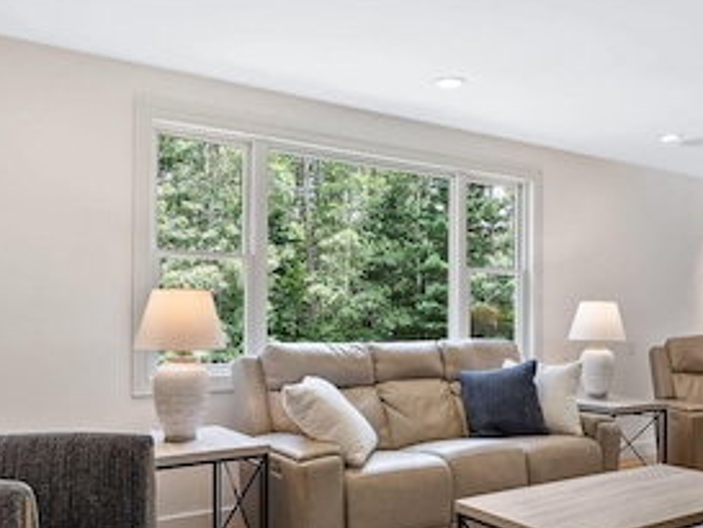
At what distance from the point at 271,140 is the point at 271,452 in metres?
1.82

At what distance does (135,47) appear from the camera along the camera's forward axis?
11.7 ft

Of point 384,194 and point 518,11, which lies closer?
point 518,11

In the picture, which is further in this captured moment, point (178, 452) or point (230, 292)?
point (230, 292)

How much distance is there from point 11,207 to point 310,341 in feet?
5.30

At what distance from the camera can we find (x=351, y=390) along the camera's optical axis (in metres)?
3.72

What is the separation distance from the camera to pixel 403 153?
4537 mm

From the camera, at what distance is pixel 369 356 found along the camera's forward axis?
3.86m

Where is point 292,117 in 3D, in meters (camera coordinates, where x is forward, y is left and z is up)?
(4.15, 0.30, 0.79)

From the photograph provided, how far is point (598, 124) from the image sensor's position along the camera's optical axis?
4536 millimetres

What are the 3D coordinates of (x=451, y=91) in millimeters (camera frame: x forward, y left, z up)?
(3958, -564, 916)

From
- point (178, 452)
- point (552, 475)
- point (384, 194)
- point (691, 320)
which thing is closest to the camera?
point (178, 452)

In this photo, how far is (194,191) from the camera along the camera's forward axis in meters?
3.98

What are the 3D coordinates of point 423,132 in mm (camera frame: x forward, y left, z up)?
(4605, -479, 808)

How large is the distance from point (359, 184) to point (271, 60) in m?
1.08

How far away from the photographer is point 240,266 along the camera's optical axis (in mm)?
4015

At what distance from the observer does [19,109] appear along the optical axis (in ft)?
11.5

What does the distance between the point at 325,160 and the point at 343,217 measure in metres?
0.34

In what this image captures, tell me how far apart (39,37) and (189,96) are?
69 centimetres

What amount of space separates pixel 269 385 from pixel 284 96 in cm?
161

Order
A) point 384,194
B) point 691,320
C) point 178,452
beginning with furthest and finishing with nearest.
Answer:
1. point 691,320
2. point 384,194
3. point 178,452

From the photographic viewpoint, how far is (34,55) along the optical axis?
3564 millimetres
